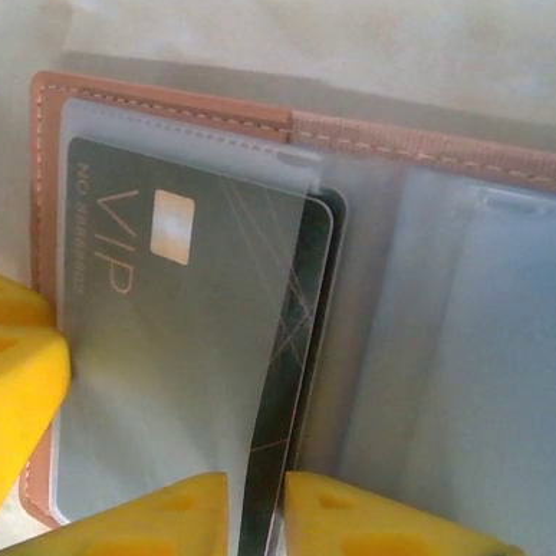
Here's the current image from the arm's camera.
Is a rightward move of the VIP card at pixel x=168, y=338 required to bring it in line with the stationary gripper?
Answer:
Yes.
Which direction, right or left, would a robot push the VIP card at pixel x=168, y=338 to get it to the dark card at pixel x=299, y=352?
Answer:
right
If the goal is to widen the gap to the dark card at pixel x=299, y=352, should the gripper travel up or down in the image?
Answer:
down
